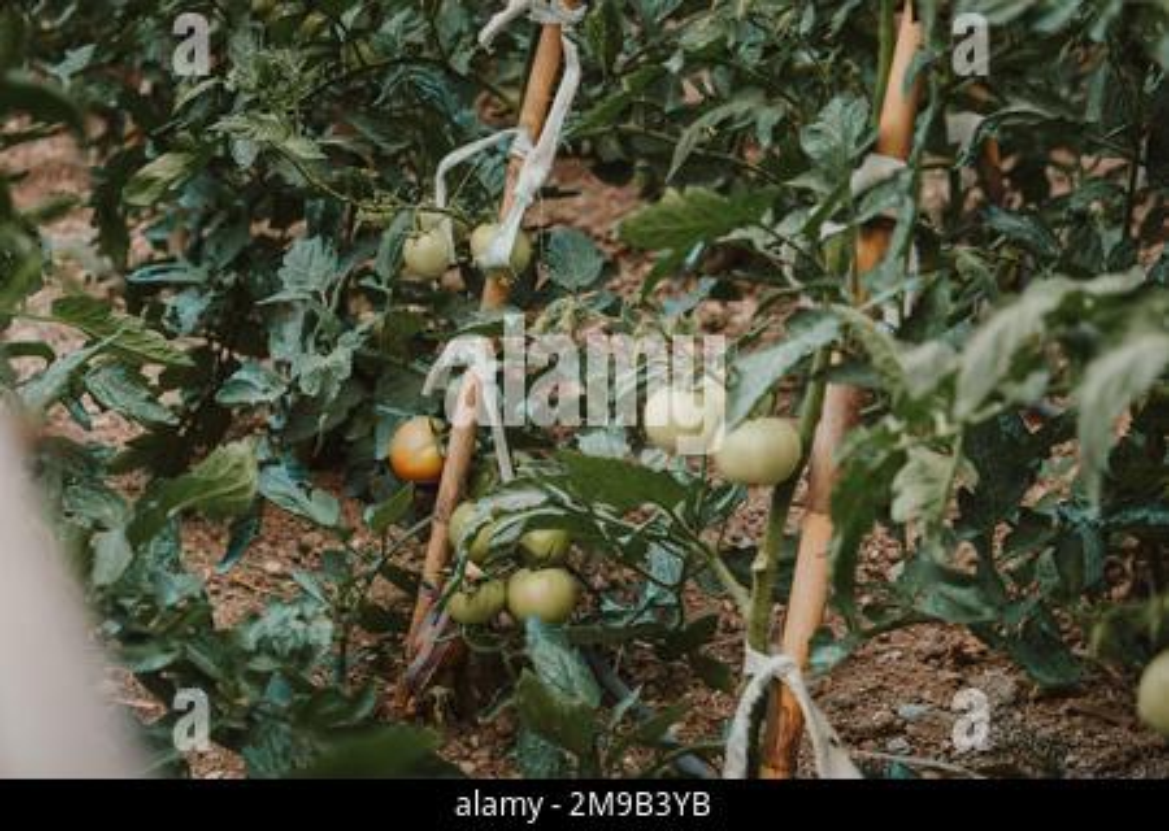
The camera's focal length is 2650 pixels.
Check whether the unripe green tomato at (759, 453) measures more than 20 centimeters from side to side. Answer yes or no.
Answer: No
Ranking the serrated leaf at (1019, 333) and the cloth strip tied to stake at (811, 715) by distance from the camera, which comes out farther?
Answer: The cloth strip tied to stake
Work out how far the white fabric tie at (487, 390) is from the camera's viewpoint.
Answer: 224 centimeters
